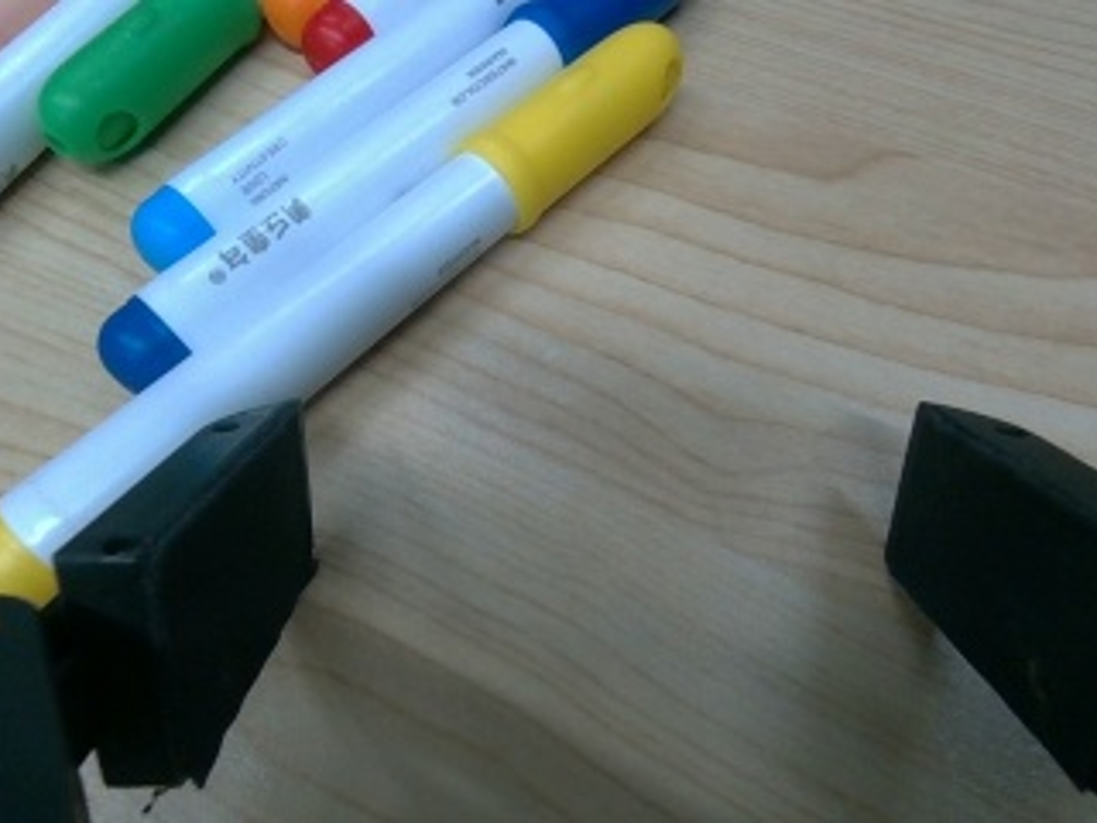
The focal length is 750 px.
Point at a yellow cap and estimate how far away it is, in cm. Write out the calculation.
Location: (550, 142)
Opposite edges: (556, 79), (610, 155)
Span in pixels = sqrt((610 - 556)^2 + (155 - 79)^2) = 93 px
True span: about 1.5 cm
Depth = focal length * true span / span in pixels = 750 * 1.5 / 93 = 12.1 cm
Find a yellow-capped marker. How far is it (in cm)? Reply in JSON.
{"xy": [313, 317], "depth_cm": 10.6}
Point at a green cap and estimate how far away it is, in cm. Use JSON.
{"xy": [118, 90], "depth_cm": 12.8}
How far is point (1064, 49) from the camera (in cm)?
15.0
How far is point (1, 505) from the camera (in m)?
0.093
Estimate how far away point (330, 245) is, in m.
0.113
